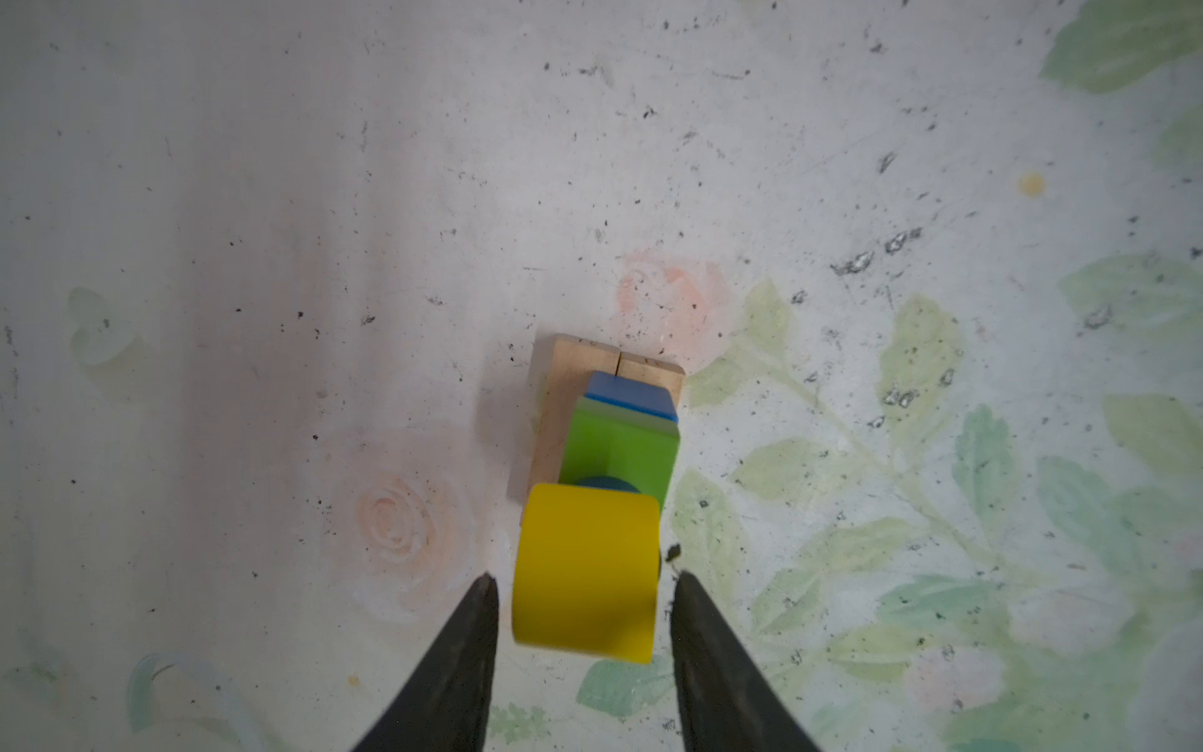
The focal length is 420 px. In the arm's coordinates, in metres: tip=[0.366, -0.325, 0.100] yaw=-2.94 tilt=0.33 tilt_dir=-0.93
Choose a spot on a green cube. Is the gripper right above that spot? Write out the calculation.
Green cube: pixel (624, 445)
Spot straight below the gripper: (582, 606)
Offset right in the image ≈ 0.007 m
Offset up in the image ≈ 0.026 m
Image right, in the arm's axes = (cos(yaw), sin(yaw)) = (cos(-2.94), sin(-2.94)) = (-0.980, -0.200)
Image up, in the arm's axes = (-sin(yaw), cos(yaw)) = (0.200, -0.980)
Move = offset right · image right + offset up · image up = 0.007 · (-0.980, -0.200) + 0.026 · (0.200, -0.980) = (-0.002, -0.027) m
Goal = tip + move = (0.366, -0.325) + (-0.002, -0.027) = (0.364, -0.352) m
Distance to move = √((-0.002)² + (-0.027)²) = 0.027 m
Lined up (within 0.02 m)? 0.027 ≥ 0.02, so no
